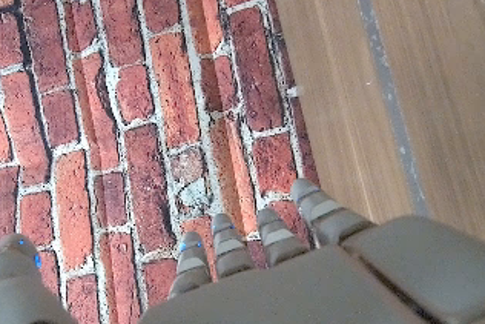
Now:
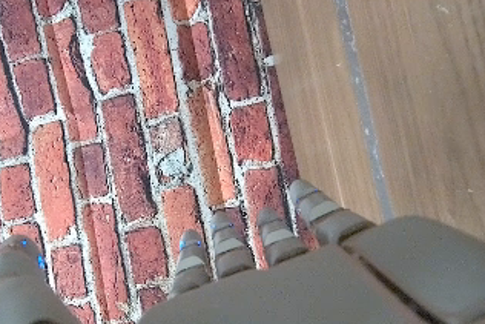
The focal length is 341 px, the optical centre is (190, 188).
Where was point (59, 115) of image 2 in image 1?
[82, 144]
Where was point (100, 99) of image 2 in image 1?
[123, 128]
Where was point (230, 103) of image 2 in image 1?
[253, 134]
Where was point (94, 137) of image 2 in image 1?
[115, 166]
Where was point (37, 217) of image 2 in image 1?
[55, 245]
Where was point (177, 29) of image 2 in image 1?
[200, 62]
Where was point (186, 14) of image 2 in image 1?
[209, 48]
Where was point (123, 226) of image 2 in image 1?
[141, 257]
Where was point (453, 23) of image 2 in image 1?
out of view
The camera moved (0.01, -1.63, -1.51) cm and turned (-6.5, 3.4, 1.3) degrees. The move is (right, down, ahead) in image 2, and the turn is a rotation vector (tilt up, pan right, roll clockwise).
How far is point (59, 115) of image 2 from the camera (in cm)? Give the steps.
In image 1: (82, 144)
Lens distortion: small, but non-square pixels can throw off triangulation
Depth ≈ 58.3 cm
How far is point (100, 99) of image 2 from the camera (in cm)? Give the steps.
In image 1: (123, 128)
Lens distortion: small, but non-square pixels can throw off triangulation
Depth ≈ 57.0 cm
